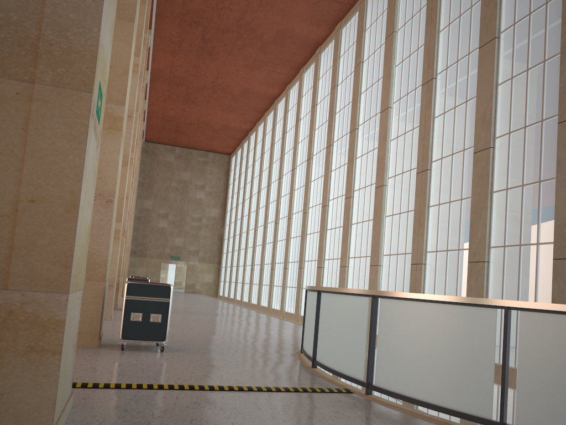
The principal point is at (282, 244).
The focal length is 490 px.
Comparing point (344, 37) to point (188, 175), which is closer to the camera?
point (344, 37)

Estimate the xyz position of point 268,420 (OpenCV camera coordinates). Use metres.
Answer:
(-0.18, 2.23, 6.23)

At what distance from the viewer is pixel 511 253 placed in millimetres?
13842

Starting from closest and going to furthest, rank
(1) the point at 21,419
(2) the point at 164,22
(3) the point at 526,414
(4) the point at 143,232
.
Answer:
(1) the point at 21,419
(3) the point at 526,414
(2) the point at 164,22
(4) the point at 143,232

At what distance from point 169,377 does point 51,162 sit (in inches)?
183

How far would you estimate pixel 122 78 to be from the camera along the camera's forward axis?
37.9 feet

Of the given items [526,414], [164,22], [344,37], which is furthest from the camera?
[164,22]

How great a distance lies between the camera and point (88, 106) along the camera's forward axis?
16.5 ft

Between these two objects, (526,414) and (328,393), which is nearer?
(526,414)

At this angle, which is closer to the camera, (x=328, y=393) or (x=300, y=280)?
(x=328, y=393)

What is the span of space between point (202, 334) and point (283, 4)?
799 inches

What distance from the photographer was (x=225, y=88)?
1569 inches

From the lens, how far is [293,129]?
3598 cm

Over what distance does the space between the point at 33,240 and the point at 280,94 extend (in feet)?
123

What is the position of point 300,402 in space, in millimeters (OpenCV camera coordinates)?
(261, 2366, 7334)

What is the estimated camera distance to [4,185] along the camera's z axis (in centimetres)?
479

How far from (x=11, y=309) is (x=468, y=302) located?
5.53 meters

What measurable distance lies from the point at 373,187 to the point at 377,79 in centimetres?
531

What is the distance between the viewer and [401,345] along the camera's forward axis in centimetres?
764

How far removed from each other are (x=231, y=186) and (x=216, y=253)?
8367 millimetres

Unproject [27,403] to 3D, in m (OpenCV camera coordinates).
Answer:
(-2.46, 1.53, 4.71)

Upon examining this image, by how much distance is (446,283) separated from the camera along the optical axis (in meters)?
16.5

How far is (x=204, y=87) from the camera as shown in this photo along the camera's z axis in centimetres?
4007
